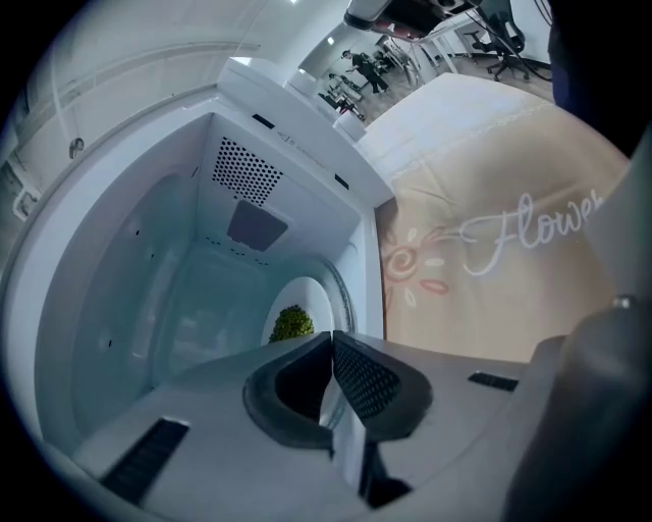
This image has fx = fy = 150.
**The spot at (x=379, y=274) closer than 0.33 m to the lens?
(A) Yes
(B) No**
A

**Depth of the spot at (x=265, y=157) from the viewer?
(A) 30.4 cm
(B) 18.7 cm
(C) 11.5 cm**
C

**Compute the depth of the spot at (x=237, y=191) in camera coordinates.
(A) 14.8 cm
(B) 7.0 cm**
A

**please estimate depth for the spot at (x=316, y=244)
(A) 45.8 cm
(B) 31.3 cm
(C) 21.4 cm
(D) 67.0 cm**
C

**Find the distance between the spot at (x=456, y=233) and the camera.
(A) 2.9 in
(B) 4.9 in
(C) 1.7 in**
B

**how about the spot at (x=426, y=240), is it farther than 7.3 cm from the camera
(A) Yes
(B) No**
A

